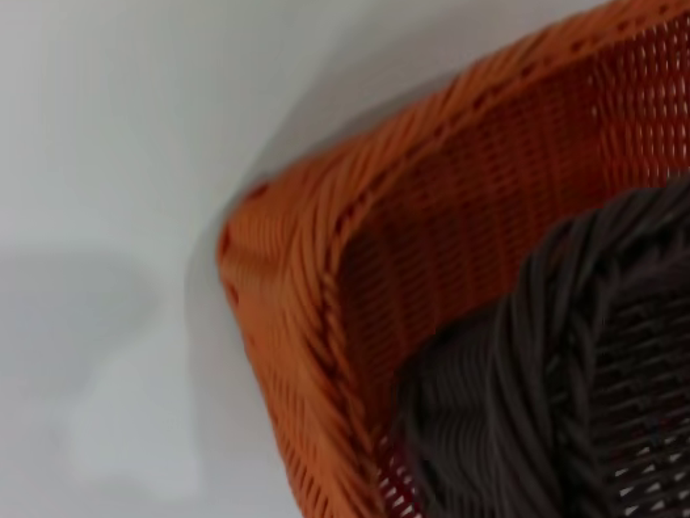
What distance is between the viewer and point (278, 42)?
11.44 inches

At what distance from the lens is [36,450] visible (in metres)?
0.268

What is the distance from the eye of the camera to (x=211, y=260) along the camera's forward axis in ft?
0.963

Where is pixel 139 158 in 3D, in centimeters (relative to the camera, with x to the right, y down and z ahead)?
(-6.8, -3.4, 26.7)

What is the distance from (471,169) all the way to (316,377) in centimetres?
17.7

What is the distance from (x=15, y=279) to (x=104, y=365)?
44 millimetres

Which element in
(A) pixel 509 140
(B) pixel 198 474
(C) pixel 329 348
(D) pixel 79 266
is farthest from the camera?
(A) pixel 509 140

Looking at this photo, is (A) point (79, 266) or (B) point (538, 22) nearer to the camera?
(A) point (79, 266)

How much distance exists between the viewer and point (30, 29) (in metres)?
0.238

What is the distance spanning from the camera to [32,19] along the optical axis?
237 mm

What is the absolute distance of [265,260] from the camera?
0.240 metres

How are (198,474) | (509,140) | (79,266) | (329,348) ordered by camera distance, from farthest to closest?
(509,140) > (198,474) > (79,266) > (329,348)

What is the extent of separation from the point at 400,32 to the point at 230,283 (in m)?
0.127

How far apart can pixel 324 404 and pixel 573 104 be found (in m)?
0.245

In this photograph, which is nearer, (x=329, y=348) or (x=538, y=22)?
(x=329, y=348)

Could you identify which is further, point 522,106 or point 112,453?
point 522,106

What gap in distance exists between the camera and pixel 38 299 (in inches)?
10.13

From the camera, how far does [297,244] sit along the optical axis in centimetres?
20.4

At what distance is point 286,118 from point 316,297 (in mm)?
115

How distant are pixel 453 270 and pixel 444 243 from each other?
0.016 metres

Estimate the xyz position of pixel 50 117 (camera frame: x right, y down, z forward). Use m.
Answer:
(-0.090, -0.043, 0.247)

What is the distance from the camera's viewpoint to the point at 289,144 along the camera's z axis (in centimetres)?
30.3

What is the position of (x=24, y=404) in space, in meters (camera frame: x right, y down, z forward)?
(-0.104, 0.047, 0.262)
